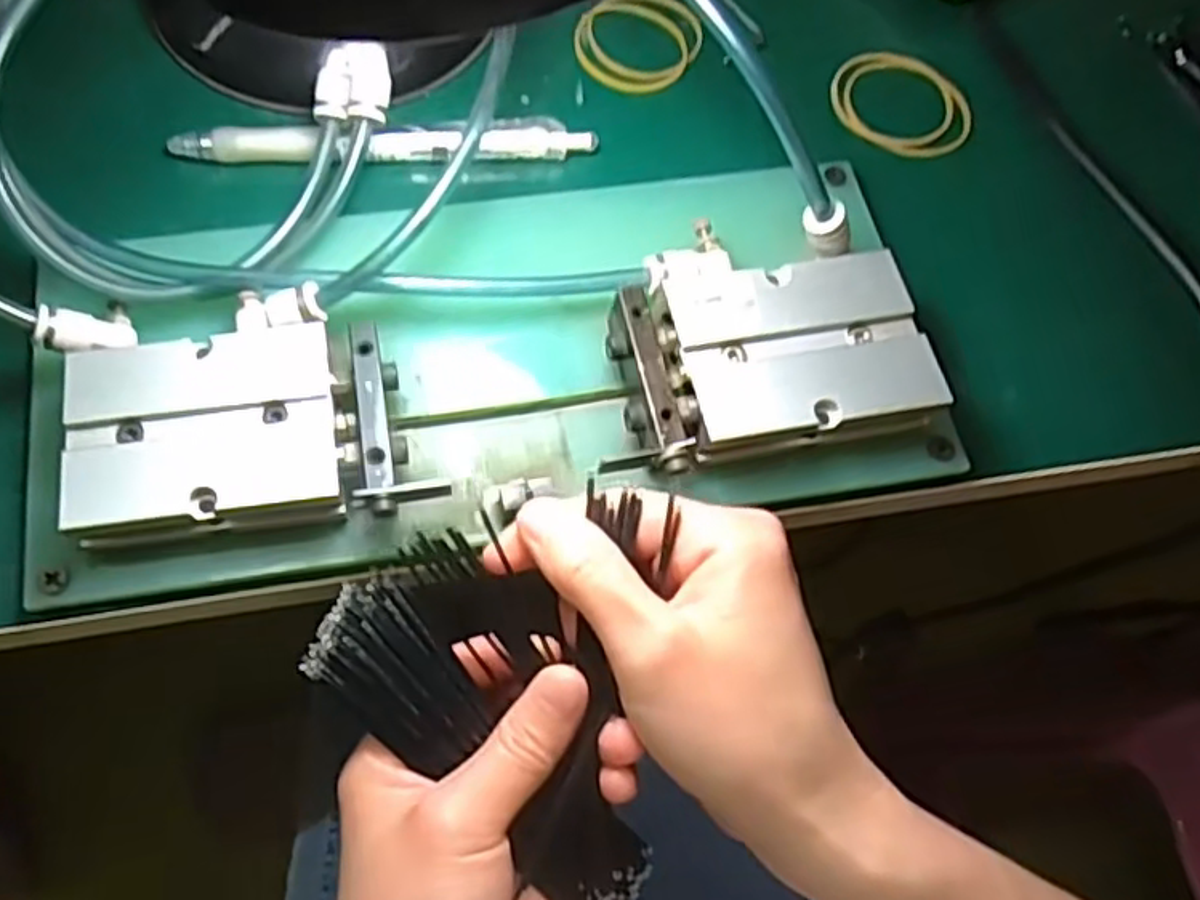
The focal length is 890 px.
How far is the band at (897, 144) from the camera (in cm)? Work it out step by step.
Edge pixels: (833, 75), (970, 135)
Physical span: about 5.7 cm
Span in the image = sqrt((970 - 833)^2 + (135 - 75)^2) = 150 px
Distance = focal length * physical span / span in the image = 890 * 5.7 / 150 = 33.8 cm
